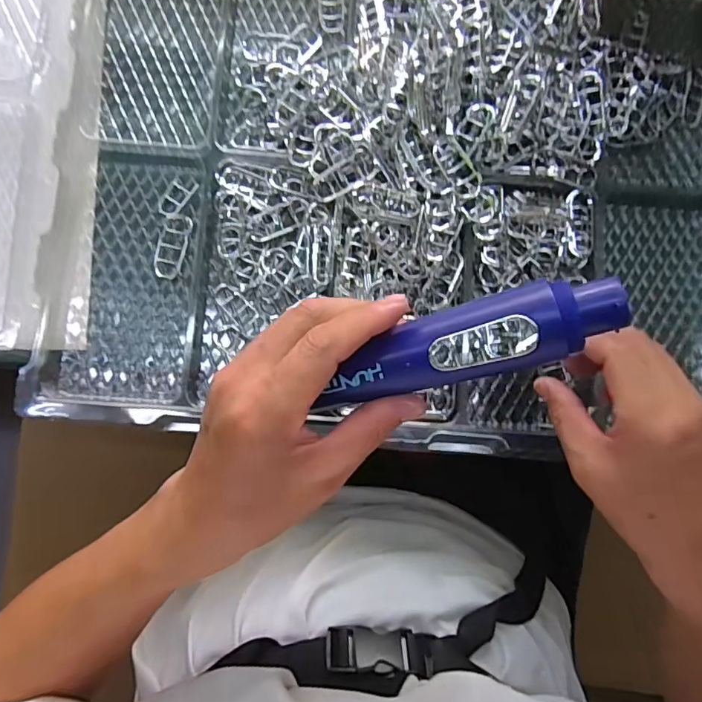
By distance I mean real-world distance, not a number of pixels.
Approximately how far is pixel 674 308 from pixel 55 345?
49.4 centimetres

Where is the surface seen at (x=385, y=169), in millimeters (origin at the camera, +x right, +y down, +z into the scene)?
(26, -141, 388)

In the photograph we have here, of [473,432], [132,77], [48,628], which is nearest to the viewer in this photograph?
[48,628]

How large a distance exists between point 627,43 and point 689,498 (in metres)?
0.386

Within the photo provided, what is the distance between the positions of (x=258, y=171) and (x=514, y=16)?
24.3 cm

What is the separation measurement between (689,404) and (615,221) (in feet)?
0.666

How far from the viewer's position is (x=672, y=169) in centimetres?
43.6

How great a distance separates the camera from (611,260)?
421 mm

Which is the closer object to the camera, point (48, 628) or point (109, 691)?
point (48, 628)

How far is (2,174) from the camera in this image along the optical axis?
404 millimetres

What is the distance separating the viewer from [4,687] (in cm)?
30.8

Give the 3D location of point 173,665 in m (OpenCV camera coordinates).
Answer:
(-0.143, 0.252, 0.416)

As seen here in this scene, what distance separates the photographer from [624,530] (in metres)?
0.295

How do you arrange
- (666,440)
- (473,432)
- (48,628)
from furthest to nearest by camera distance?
(473,432)
(48,628)
(666,440)

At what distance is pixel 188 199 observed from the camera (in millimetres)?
405

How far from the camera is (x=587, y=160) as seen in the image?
1.335 feet

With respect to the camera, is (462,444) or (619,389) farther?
(462,444)

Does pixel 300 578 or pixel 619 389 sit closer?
pixel 619 389

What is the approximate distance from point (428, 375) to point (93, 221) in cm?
31.2

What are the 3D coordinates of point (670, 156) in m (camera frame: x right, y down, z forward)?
(0.276, -0.169, 0.438)

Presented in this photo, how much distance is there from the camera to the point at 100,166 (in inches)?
16.03

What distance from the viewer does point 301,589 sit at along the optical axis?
1.249ft

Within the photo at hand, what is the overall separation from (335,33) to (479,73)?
132mm
